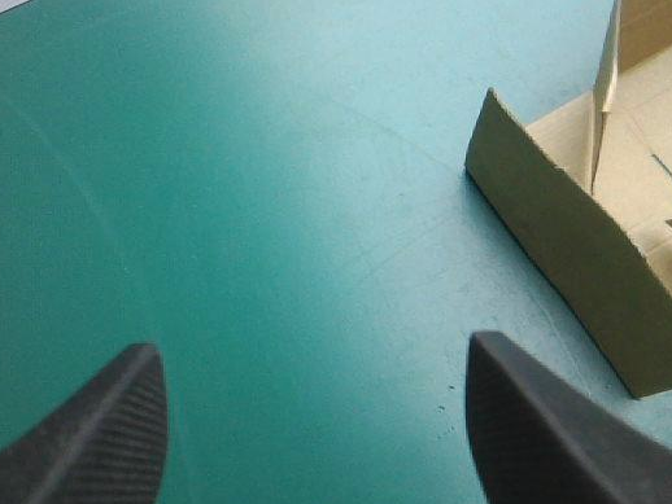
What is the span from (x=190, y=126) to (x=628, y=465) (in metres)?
0.457

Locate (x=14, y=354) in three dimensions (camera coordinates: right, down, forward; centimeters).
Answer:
(-22.8, 7.3, 45.4)

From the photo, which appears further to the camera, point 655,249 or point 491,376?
point 655,249

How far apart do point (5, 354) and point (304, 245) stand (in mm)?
226

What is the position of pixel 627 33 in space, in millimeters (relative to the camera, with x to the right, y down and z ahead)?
(183, -139, 410)

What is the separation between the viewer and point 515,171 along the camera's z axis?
1.261 ft

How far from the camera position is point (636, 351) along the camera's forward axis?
14.50 inches

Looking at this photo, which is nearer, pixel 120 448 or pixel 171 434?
pixel 120 448

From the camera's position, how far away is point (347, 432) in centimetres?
41.0

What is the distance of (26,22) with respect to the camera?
21.48 inches

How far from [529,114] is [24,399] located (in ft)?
1.328

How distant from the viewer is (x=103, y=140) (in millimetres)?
498

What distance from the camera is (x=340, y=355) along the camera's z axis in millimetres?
424

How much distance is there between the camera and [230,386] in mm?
427

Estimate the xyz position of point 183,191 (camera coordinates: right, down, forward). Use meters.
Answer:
(-0.114, -0.046, 0.475)

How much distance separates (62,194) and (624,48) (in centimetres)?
41.4

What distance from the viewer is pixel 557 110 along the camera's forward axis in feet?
1.486

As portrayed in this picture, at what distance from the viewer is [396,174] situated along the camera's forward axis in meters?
0.457

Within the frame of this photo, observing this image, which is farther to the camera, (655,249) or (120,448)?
(655,249)

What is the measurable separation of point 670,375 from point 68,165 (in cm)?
43.2
